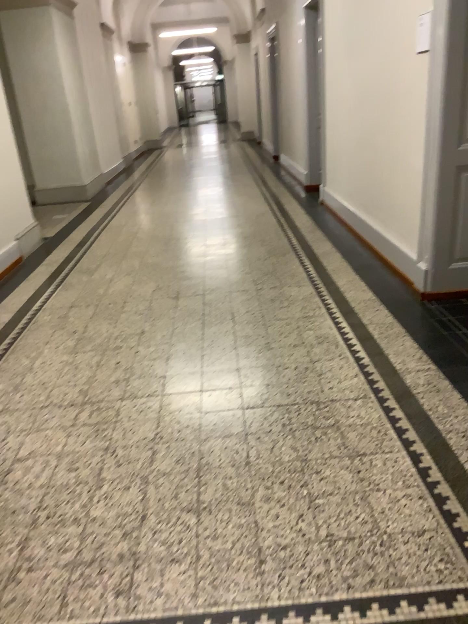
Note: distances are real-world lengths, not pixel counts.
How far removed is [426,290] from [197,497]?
2.15m

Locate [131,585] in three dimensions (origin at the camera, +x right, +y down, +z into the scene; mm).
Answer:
(-313, 865, 1604)

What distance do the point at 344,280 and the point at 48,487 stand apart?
263cm

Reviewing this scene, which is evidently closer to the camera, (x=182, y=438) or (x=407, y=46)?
(x=182, y=438)

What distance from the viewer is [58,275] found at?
15.4 feet

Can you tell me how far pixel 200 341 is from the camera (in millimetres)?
3191

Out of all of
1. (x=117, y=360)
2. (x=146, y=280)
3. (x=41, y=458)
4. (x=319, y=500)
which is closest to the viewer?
(x=319, y=500)

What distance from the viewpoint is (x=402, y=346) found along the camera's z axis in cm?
291

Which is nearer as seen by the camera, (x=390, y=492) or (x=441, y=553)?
(x=441, y=553)

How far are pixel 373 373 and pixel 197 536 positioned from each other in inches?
51.4

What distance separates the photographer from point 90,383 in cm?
283

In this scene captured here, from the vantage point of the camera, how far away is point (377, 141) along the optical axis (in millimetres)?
4090

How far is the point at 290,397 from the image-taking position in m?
2.53

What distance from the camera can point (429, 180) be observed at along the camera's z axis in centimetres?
314

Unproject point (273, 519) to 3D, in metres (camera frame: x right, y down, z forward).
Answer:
(0.14, 0.74, 1.81)

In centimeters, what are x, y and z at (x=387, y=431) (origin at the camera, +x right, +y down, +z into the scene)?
(66, 54, 221)

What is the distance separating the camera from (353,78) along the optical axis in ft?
15.2

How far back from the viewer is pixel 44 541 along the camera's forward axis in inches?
71.0

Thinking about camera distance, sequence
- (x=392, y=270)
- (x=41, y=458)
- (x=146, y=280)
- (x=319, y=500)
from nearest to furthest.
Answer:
(x=319, y=500)
(x=41, y=458)
(x=392, y=270)
(x=146, y=280)

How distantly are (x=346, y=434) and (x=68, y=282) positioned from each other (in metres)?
3.03

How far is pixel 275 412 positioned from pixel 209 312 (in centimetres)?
132

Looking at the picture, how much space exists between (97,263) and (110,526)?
11.2 ft

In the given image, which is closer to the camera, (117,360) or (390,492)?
(390,492)
